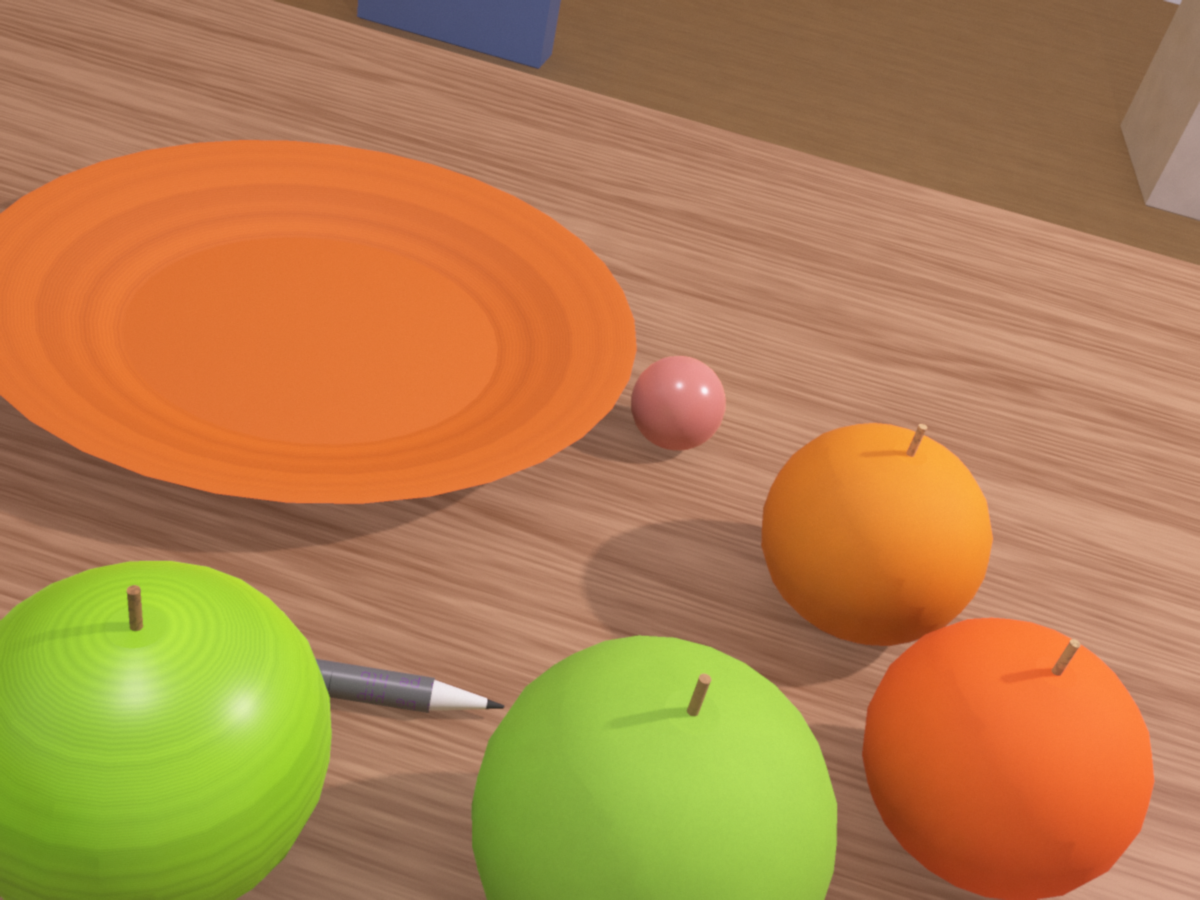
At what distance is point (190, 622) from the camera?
0.760 feet

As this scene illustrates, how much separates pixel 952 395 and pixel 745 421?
0.335ft

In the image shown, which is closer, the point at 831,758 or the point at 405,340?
the point at 831,758

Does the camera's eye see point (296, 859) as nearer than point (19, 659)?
No

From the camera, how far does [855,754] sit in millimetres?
329

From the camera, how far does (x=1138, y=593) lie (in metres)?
0.410

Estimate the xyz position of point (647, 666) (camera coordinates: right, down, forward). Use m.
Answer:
(0.010, 0.045, 0.245)

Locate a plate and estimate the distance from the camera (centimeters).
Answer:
[304, 322], 43.4 centimeters

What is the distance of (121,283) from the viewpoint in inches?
16.82

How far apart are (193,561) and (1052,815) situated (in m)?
0.236

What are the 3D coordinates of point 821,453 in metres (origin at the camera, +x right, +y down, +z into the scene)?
(0.065, 0.001, 0.344)

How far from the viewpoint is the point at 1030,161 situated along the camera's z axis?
8.684 feet

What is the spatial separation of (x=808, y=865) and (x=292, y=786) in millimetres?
103

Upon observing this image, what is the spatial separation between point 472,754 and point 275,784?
0.082 m

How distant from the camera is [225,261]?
1.493ft

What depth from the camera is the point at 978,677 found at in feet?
0.908

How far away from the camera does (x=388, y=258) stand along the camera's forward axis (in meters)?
0.480

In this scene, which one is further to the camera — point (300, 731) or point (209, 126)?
point (209, 126)
